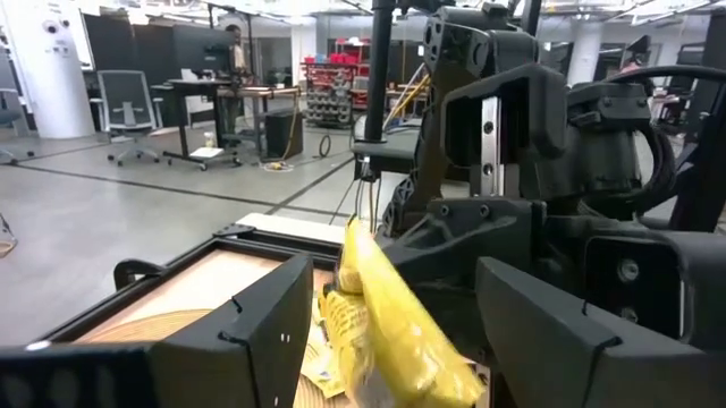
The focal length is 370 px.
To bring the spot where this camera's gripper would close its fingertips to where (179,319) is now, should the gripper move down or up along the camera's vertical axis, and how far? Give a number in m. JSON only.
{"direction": "down", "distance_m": 0.135}

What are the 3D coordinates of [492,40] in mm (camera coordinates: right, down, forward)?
(103, -137, 298)

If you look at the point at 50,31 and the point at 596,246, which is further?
the point at 50,31

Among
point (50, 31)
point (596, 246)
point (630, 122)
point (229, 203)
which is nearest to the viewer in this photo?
point (596, 246)

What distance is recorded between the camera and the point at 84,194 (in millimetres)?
3423

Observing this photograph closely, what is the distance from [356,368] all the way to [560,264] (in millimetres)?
102

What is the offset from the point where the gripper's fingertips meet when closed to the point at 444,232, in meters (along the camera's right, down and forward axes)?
(0.026, -0.007, 0.063)

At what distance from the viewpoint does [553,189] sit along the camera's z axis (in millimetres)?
225

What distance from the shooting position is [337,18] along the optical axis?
17.213 feet

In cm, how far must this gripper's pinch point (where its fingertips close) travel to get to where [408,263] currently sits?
3.3

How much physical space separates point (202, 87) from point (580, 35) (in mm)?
4556

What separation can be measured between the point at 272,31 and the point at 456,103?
5.751 m

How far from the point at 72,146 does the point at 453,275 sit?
21.168 ft

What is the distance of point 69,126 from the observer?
199.29 inches

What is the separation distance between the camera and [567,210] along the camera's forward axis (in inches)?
8.99

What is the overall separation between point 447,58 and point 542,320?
1.095 ft

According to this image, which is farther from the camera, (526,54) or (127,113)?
(127,113)

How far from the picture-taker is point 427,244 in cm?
16.6

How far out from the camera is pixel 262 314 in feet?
0.225

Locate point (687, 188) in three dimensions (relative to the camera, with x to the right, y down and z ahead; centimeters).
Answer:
(38.9, -2.3, 43.9)

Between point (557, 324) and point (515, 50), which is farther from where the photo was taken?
point (515, 50)

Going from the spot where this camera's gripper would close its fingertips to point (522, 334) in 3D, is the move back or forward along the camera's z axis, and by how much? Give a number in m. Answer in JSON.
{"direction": "back", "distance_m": 0.028}

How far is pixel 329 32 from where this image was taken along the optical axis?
5298mm

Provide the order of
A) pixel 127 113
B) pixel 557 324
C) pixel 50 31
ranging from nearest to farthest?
pixel 557 324, pixel 127 113, pixel 50 31

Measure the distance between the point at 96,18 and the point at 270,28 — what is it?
6.705 ft

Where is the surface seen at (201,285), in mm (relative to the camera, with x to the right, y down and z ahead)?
(-264, 124, 585)

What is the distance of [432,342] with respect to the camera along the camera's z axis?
79 mm
